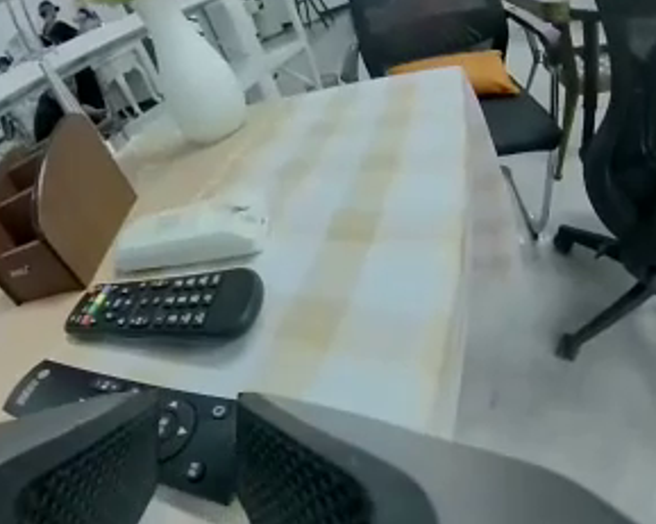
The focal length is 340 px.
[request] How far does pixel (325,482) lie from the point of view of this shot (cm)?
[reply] The camera is 7.5 centimeters from pixel (325,482).
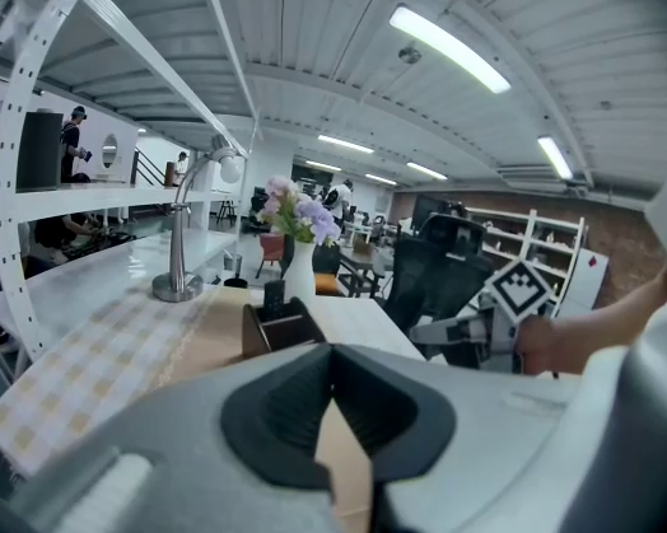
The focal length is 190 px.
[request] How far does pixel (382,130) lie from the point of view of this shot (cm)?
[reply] The camera is 322.6 centimeters from pixel (382,130).
